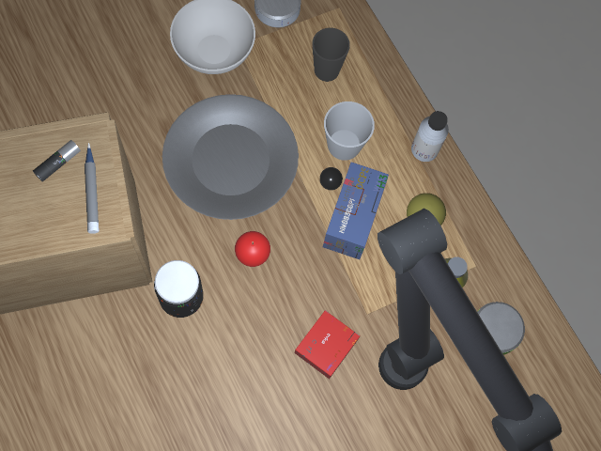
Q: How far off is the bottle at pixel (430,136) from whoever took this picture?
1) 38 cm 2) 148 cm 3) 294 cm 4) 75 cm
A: 2)
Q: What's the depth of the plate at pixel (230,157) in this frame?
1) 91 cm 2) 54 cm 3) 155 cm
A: 3)
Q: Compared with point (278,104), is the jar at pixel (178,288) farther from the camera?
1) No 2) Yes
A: 1)
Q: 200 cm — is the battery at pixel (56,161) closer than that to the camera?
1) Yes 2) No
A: 1)
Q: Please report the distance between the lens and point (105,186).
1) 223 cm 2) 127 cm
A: 2)
